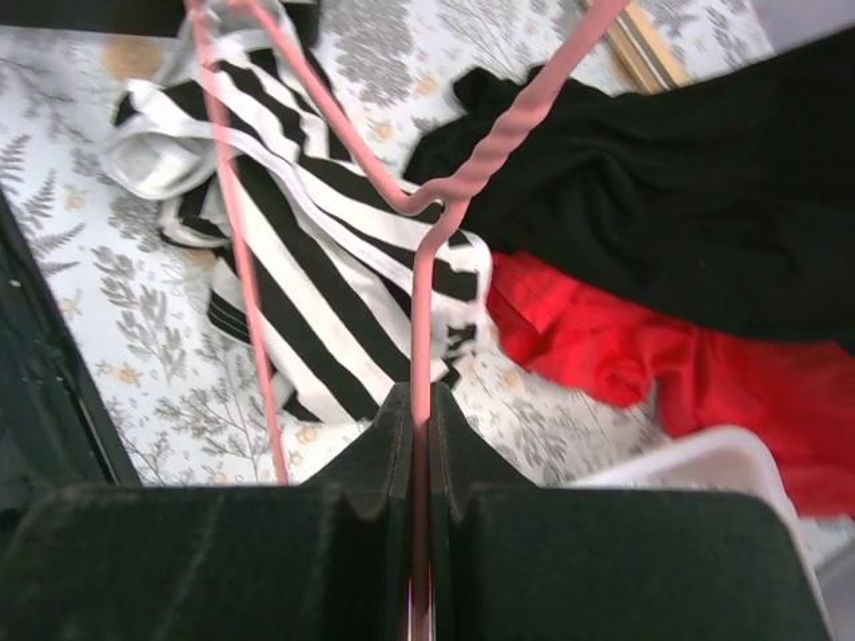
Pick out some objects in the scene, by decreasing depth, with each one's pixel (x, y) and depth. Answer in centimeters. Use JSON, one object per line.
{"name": "red cloth", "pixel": [799, 399], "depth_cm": 38.9}
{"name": "white plastic bin", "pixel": [722, 458], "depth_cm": 36.8}
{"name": "black cloth", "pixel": [724, 203], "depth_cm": 36.0}
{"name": "black and white striped cloth", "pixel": [334, 263], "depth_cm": 33.0}

